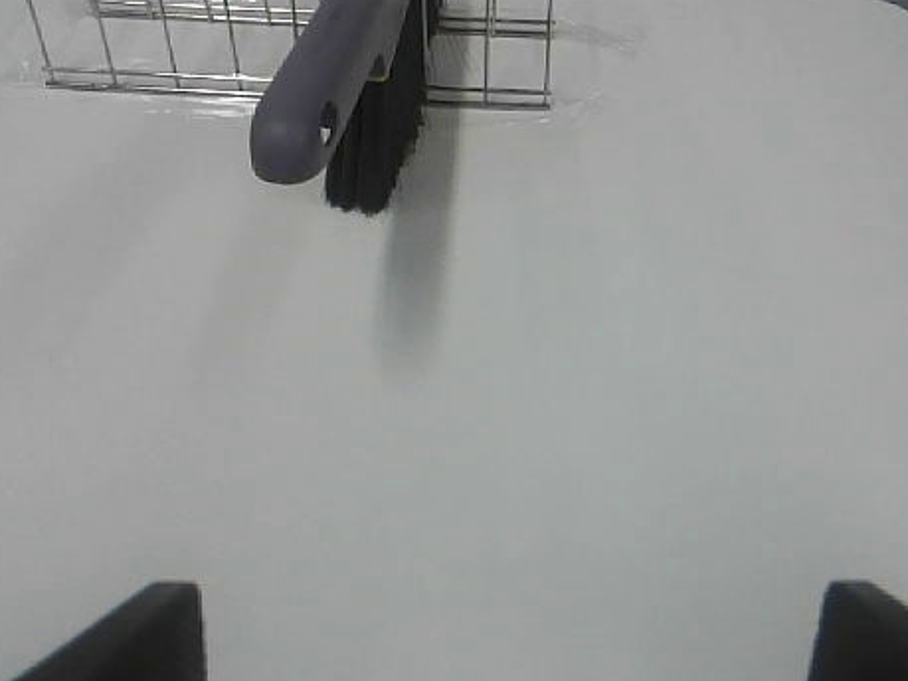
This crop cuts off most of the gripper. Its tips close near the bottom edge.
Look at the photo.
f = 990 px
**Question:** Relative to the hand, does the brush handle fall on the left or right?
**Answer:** The brush handle? left.

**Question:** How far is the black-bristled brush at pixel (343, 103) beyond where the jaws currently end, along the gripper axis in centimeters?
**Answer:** Roughly 29.5 cm ahead of the tips.

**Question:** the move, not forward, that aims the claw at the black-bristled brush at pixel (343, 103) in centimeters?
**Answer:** The offset is 5.7 cm to the left and 4.1 cm up.

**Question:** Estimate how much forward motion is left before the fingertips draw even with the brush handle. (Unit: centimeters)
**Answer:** Around 31.7 cm forward.

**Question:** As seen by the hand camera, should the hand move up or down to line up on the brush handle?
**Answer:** Looks like up.

